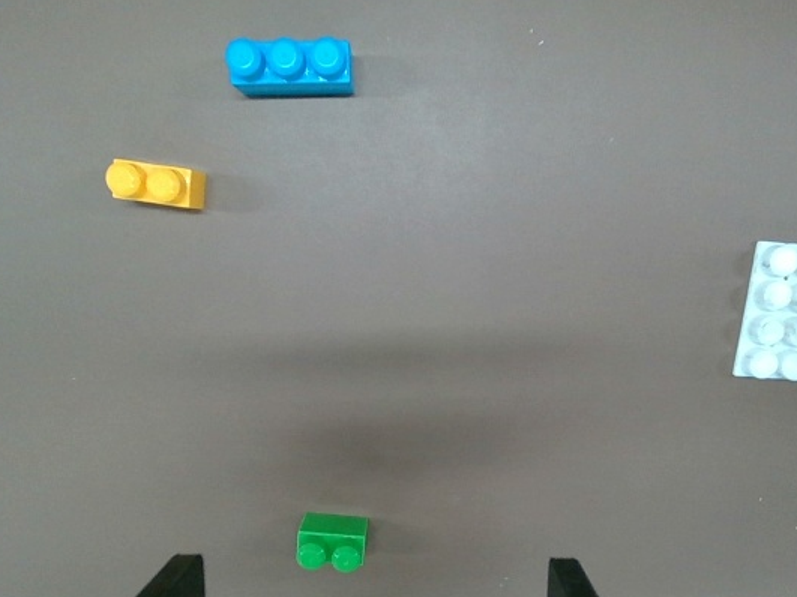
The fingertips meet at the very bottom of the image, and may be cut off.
lateral gap from the fingertips to the yellow block seen at (143, 182) (cm; positive means right) ... -20.6
axial distance tip to the green brick seen at (332, 539) (cm) ... 36.6
the yellow block seen at (143, 182) camera depth (cm) ... 45.7
the green brick seen at (332, 539) lateral side relative to the gripper ... left
